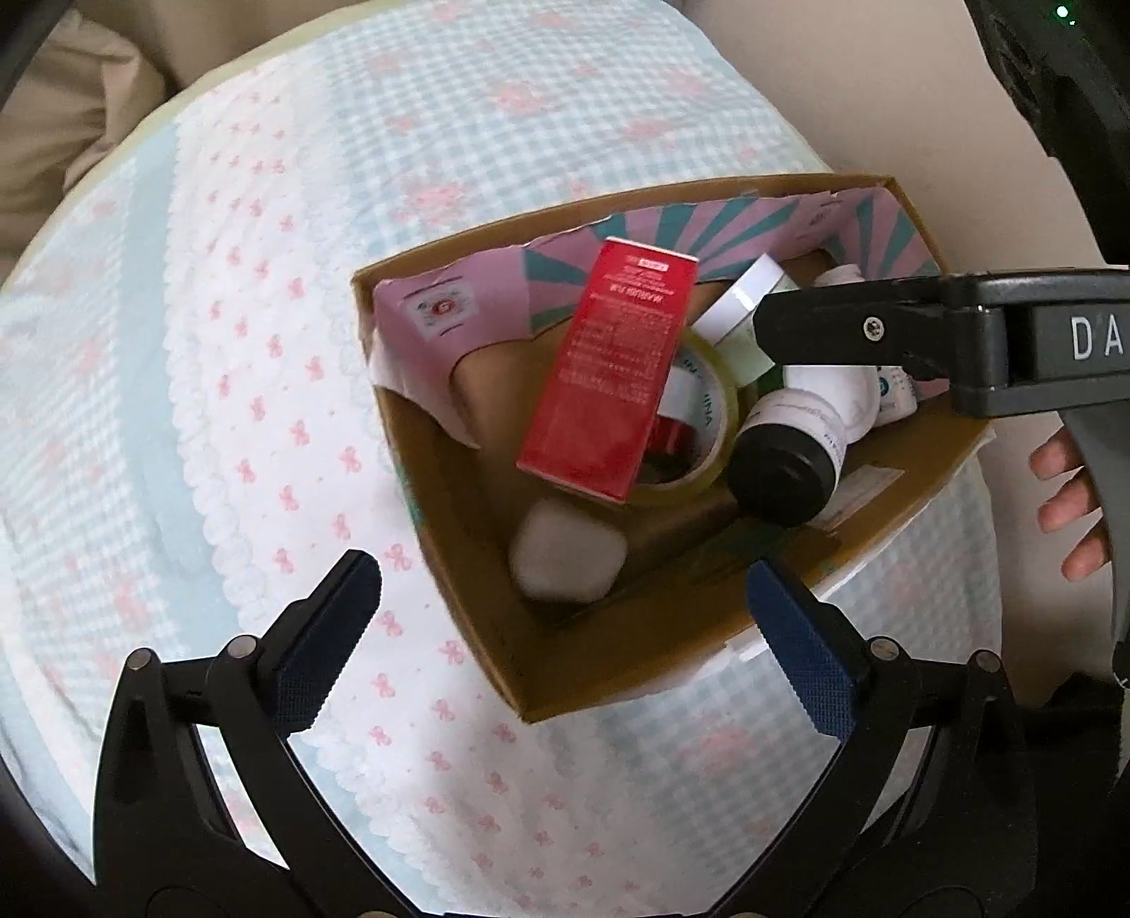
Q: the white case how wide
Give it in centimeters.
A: Around 5.0 cm, I'd say.
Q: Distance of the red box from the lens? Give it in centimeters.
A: Depth: 14.4 cm.
